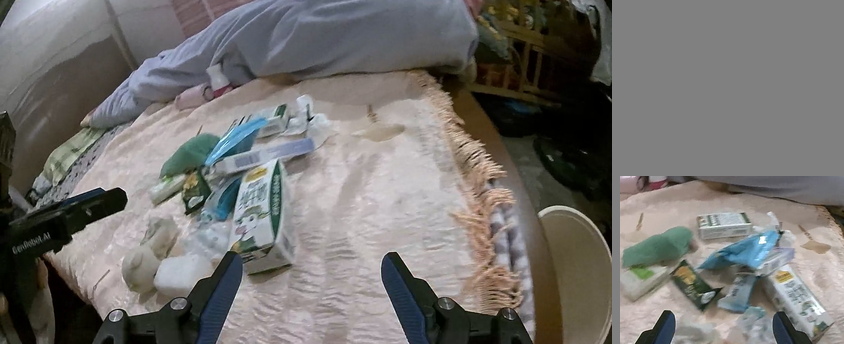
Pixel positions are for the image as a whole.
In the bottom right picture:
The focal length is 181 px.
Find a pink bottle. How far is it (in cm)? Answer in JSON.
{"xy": [623, 182], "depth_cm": 40.5}
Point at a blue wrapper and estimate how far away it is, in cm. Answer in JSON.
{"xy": [746, 251], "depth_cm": 24.4}
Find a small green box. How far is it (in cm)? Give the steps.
Location: (723, 225)
Endpoints: (697, 228), (750, 222)
Span in the image = √((750 - 697)² + (228 - 222)²) = 53 px
True span ≈ 10.6 cm
Distance = focal length · true span / span in the image = 181 · 10.6 / 53 = 36.2 cm
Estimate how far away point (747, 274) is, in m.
0.265
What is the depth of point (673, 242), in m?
0.279
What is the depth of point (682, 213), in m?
0.405
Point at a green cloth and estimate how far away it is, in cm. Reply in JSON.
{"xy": [657, 246], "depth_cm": 27.6}
